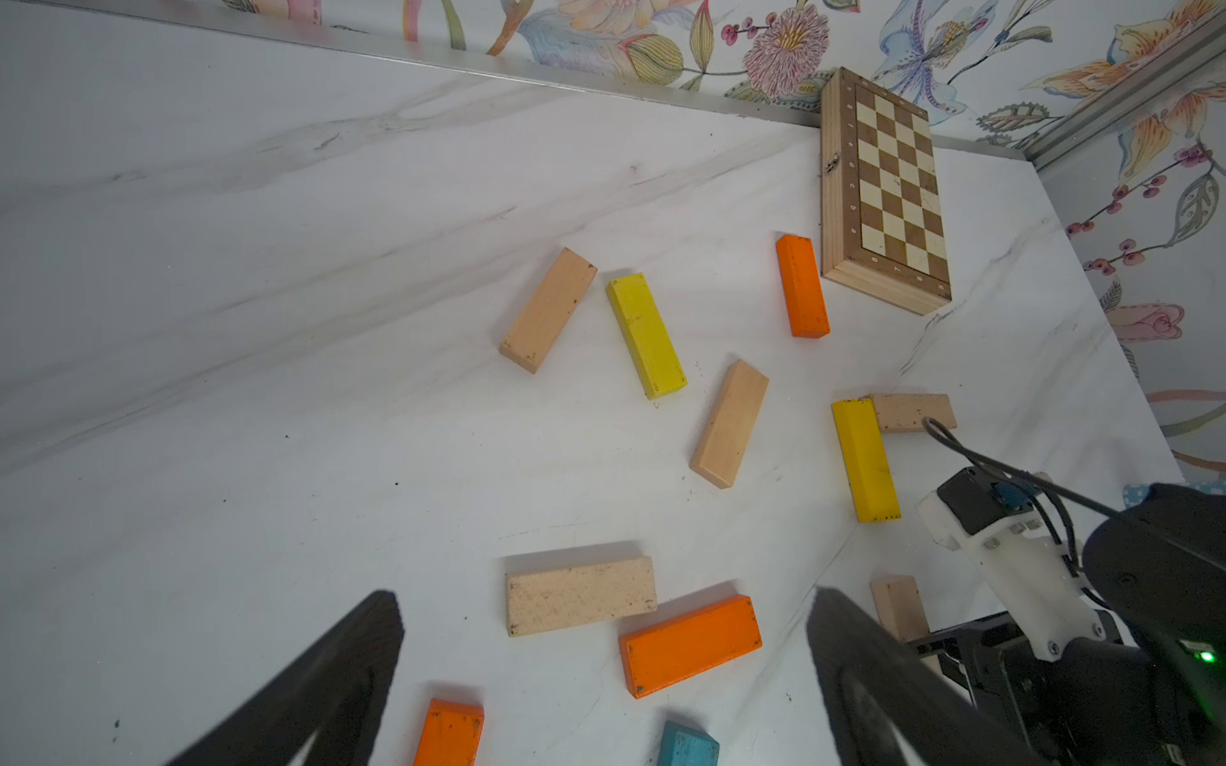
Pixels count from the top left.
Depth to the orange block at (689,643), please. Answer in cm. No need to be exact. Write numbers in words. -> Twenty-six centimetres.
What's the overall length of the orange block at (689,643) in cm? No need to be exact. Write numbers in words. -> Nine centimetres.
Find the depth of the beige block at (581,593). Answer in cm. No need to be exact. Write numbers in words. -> Twenty-five centimetres.
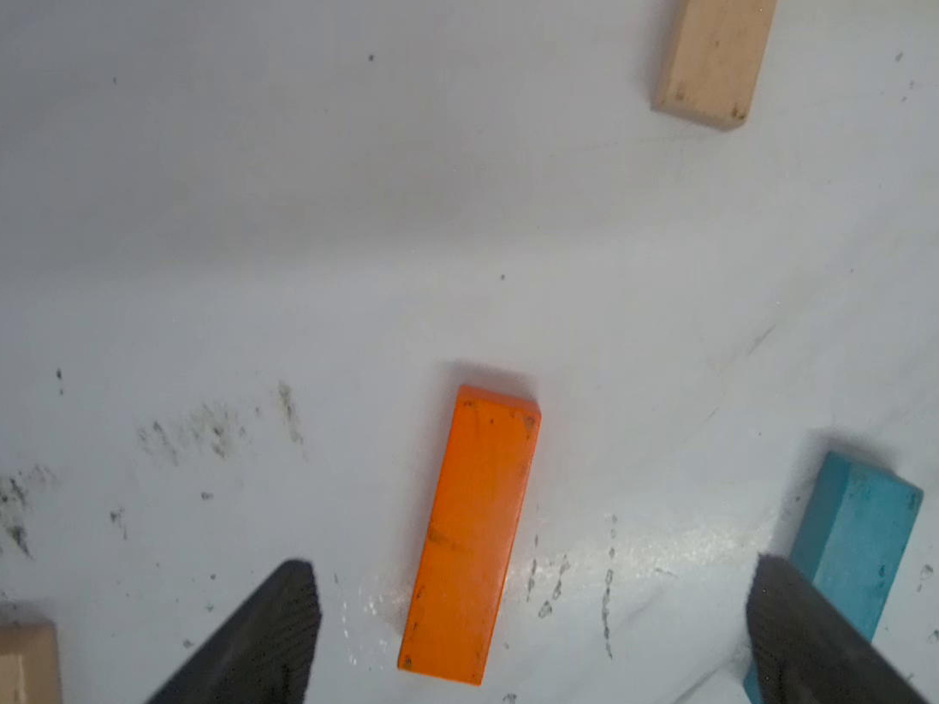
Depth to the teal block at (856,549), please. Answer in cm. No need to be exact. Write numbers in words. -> Twenty centimetres.
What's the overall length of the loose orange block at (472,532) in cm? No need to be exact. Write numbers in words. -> Nine centimetres.
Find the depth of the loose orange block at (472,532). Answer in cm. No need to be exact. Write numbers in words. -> Nineteen centimetres.
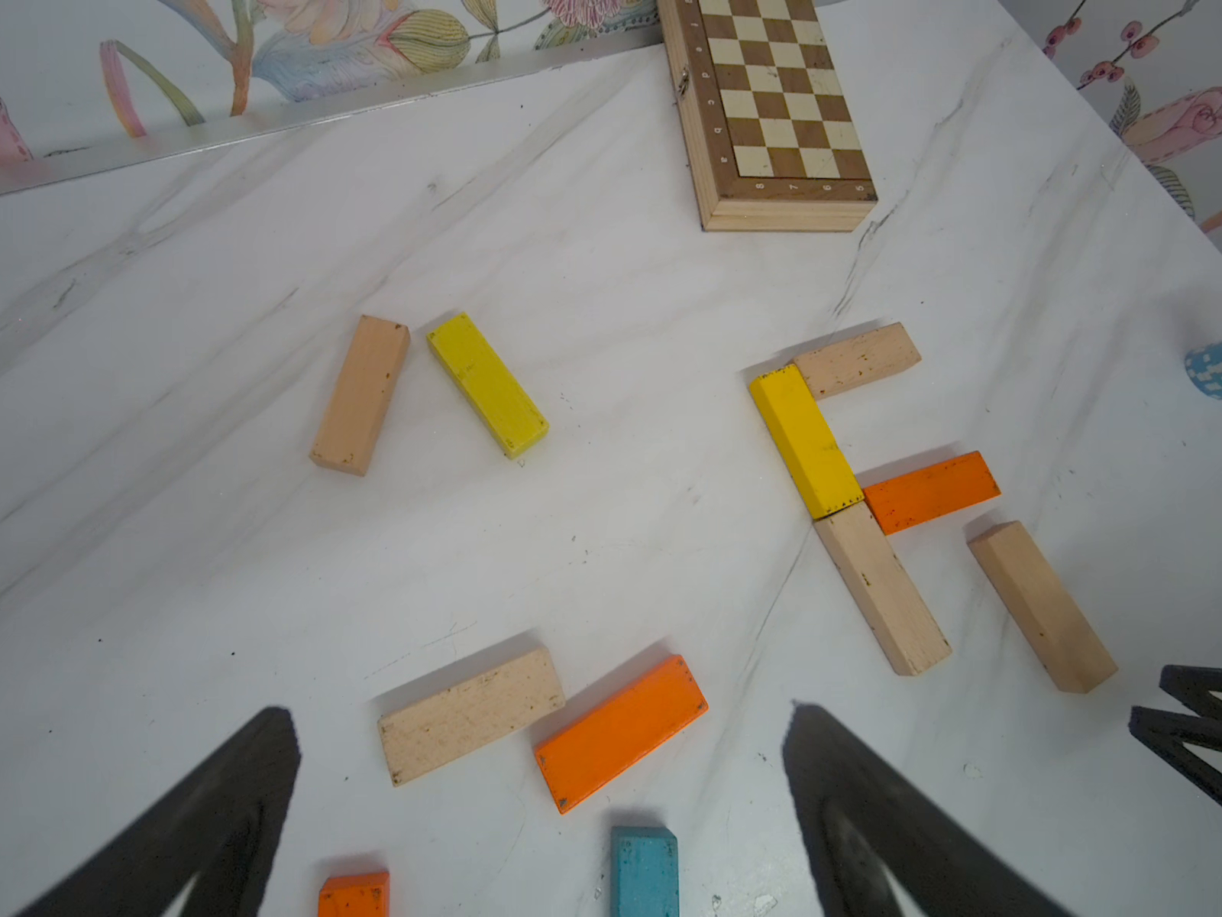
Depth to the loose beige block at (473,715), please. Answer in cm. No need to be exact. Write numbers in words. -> Twenty-five centimetres.
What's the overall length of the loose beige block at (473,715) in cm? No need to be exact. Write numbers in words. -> Nine centimetres.
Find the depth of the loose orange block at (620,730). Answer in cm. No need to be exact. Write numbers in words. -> Twenty-six centimetres.
